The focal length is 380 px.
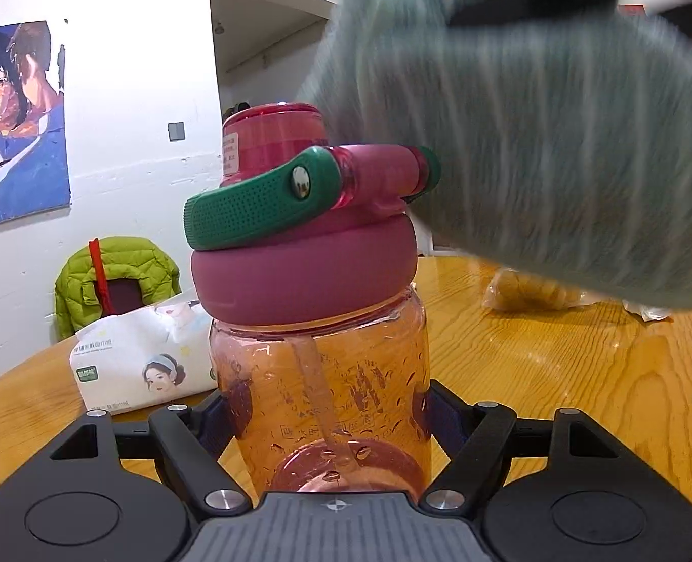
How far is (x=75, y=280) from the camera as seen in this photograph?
3.614 ft

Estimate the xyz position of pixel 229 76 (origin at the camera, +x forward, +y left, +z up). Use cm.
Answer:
(368.3, 129.6, 232.7)

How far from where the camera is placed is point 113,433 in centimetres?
7.5

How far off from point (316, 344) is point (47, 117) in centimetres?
167.9

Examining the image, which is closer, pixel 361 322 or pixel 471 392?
pixel 361 322

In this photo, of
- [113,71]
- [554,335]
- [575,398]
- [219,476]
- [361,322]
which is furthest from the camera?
[113,71]

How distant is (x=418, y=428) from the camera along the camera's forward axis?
0.369 ft

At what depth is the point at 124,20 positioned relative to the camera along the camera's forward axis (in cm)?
123.4

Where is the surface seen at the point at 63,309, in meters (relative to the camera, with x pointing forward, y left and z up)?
(1.103, 1.038, -0.092)

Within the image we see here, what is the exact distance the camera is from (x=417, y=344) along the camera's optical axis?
107 mm

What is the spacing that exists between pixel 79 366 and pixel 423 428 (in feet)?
1.00

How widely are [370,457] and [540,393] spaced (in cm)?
21.2

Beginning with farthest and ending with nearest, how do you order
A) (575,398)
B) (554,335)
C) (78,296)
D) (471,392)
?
(78,296) → (554,335) → (471,392) → (575,398)

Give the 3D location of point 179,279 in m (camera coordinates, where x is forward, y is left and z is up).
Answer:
(1.605, 0.757, 0.014)

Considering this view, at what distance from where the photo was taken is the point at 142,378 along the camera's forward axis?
292 millimetres

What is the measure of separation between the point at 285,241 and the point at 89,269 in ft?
4.59

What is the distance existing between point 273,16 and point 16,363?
3196 mm

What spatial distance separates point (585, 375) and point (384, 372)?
10.00 inches

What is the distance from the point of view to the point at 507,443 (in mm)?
83

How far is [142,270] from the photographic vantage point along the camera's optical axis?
4.227 ft

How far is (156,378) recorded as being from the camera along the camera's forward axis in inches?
11.67

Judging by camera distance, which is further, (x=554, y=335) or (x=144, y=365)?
(x=554, y=335)

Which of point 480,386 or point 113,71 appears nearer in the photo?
point 480,386
